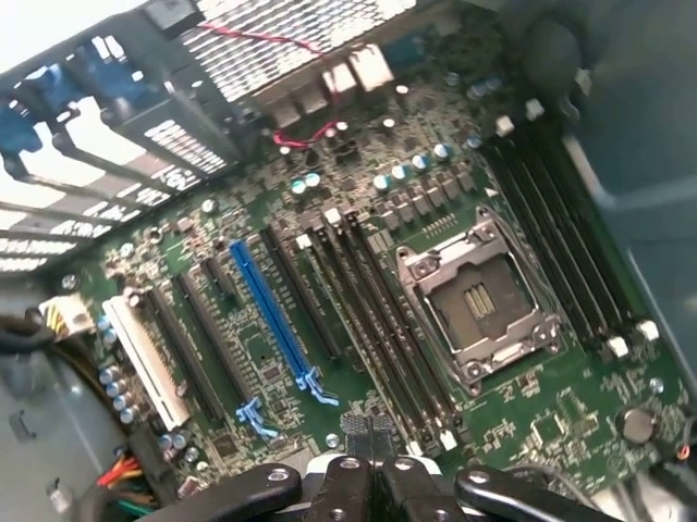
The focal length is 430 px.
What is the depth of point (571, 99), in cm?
24.3
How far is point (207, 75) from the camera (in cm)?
19.5
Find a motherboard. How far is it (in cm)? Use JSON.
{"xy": [390, 271], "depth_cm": 26.9}
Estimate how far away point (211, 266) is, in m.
0.260
